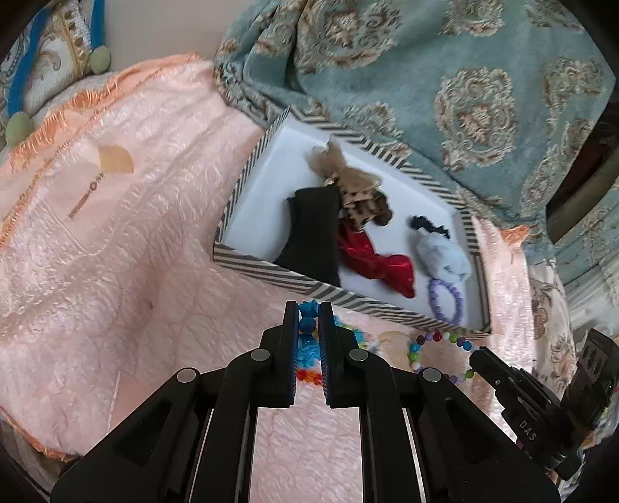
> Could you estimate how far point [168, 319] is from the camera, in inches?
5.7 in
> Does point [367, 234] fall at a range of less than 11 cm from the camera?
No
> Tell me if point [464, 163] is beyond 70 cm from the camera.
No
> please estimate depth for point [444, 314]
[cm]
24.8 cm
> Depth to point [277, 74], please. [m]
0.305 m
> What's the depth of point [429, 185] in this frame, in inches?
12.9 in
